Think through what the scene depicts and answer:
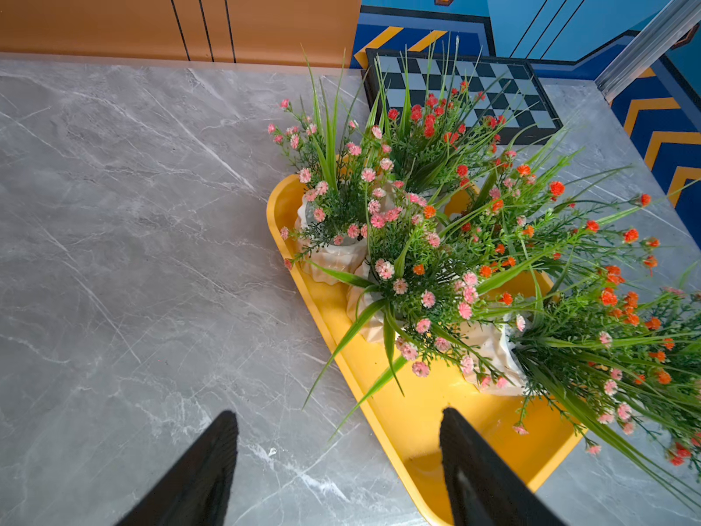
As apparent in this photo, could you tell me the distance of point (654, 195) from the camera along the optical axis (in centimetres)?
53.9

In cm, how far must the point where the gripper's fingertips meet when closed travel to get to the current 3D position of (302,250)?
21.4

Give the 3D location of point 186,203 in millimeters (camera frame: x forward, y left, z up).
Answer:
(363, 207, 71)

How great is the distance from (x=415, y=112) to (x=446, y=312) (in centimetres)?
18.1

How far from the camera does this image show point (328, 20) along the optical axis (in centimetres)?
46.5

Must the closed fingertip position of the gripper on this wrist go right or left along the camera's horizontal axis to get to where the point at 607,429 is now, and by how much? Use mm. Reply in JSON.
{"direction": "right", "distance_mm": 190}

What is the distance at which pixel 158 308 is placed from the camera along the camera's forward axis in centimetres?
31.3

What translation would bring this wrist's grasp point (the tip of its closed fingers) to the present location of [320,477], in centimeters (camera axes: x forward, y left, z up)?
(19.2, 2.7, -14.6)

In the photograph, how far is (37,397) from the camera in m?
0.27

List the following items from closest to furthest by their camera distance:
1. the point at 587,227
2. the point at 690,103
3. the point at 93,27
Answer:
the point at 587,227 < the point at 93,27 < the point at 690,103

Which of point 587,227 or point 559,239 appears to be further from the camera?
point 559,239

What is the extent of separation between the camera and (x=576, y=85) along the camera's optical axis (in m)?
0.63

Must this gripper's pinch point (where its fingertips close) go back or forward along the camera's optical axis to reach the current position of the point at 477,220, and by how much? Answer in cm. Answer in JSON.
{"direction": "forward", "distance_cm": 15.6}

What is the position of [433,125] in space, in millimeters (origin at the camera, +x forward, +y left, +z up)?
(265, -73, 116)

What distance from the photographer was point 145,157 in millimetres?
374

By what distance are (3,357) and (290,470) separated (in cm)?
29.3

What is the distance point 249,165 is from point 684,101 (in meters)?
0.81

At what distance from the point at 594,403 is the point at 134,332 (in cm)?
41.7

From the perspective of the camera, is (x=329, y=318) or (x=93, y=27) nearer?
(x=329, y=318)

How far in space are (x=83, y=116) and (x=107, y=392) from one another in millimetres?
340

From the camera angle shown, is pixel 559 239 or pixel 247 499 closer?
pixel 559 239

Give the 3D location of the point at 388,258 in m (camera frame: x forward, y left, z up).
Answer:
(0.226, -0.028, 0.003)

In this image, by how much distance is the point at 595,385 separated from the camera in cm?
23.2

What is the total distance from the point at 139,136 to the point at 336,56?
1.129 feet

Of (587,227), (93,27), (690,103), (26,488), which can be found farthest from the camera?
(690,103)

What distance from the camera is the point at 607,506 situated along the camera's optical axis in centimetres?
33.3

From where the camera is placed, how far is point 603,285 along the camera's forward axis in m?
0.23
